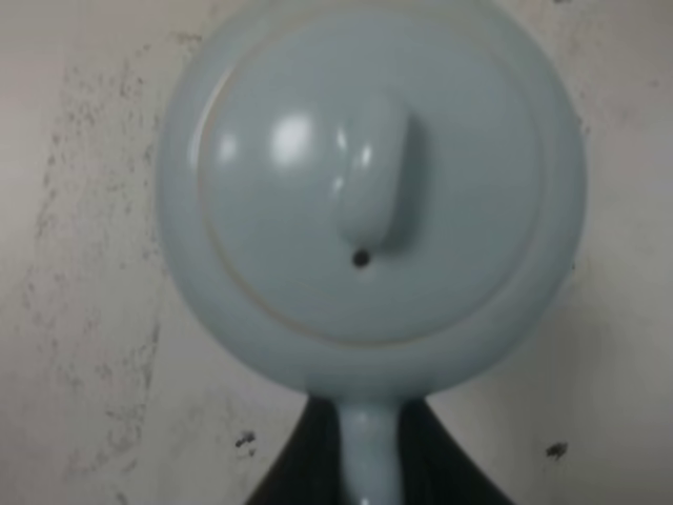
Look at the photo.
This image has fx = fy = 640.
Q: Say the depth of pixel column 630, row 261. (in m)
A: 0.304 m.
Q: Distance of pixel column 623, row 341 from camera < 0.14 m? Answer yes or no.
A: No.
Q: Along the viewing direction, how far away is pixel column 88, row 352, in m?
A: 0.278 m.
Q: How far is pixel column 134, row 84 from where the picture was taken, in m?
A: 0.288 m.
Q: Checking: how far is pixel column 575, row 34 from my camera right now, in m?
A: 0.310 m.
Q: For this image, determine the depth of pixel column 8, row 336. (in m)
A: 0.275 m.
